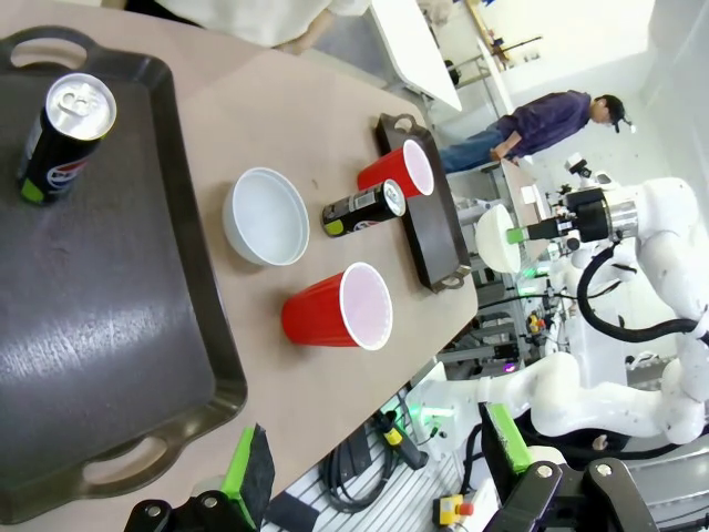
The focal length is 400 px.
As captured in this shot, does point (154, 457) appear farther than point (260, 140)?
No

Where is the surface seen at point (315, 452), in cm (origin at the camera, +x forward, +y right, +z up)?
(47.5, -3.9, -22.5)

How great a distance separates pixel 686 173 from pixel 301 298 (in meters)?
4.366

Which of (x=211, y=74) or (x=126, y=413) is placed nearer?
(x=126, y=413)

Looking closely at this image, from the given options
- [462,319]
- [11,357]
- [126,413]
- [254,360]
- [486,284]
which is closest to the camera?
[11,357]

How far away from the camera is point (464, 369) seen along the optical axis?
2.808 meters

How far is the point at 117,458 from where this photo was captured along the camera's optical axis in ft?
0.913

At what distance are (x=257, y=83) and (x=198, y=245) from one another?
11.56 inches

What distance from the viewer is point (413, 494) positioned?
35.25 inches

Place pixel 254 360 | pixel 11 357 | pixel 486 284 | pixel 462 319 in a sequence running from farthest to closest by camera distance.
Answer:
pixel 486 284, pixel 462 319, pixel 254 360, pixel 11 357

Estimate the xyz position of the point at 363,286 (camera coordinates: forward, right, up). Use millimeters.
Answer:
(475, 21, -14)

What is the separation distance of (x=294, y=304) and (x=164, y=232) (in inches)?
6.83

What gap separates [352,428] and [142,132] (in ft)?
1.520

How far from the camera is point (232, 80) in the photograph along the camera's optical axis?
0.491 meters

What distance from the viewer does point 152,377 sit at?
33.0 cm

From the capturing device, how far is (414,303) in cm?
77.0

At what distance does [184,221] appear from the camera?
0.379m

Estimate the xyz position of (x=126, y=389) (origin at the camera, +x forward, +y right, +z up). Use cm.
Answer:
(30.6, -19.1, -10.0)

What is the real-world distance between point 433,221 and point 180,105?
63.1cm

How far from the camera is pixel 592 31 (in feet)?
9.567

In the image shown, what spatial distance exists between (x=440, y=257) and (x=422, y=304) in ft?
0.489

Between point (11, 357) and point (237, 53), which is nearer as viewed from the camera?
point (11, 357)

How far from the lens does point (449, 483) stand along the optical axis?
1064mm
